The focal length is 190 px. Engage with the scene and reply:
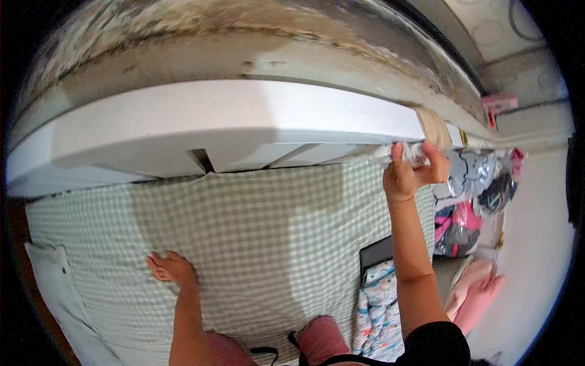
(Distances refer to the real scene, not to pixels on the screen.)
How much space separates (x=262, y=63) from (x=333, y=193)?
0.484m

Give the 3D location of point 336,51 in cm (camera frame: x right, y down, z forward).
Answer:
(3.4, -10.2, 12.0)

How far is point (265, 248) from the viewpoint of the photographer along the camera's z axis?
503 mm

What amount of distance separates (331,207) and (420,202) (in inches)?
20.68

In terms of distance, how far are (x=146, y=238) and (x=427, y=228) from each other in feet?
3.859

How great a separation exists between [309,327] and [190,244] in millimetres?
531

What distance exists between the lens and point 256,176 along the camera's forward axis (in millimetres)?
485

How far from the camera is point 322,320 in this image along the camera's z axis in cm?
56.9

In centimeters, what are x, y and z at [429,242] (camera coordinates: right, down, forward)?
(73.3, 33.6, 78.0)

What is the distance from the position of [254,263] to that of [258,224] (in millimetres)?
117

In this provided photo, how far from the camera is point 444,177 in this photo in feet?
0.612

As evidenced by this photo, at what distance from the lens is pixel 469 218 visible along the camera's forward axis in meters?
0.732

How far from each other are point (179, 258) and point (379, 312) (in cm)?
71.9

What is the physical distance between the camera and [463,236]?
75.5cm

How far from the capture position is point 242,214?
0.488 metres

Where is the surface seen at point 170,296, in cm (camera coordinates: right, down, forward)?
(-37.0, 34.9, 39.6)

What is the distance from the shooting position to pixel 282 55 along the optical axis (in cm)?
12.4

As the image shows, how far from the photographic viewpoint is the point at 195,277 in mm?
446

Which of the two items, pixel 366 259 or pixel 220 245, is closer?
pixel 220 245
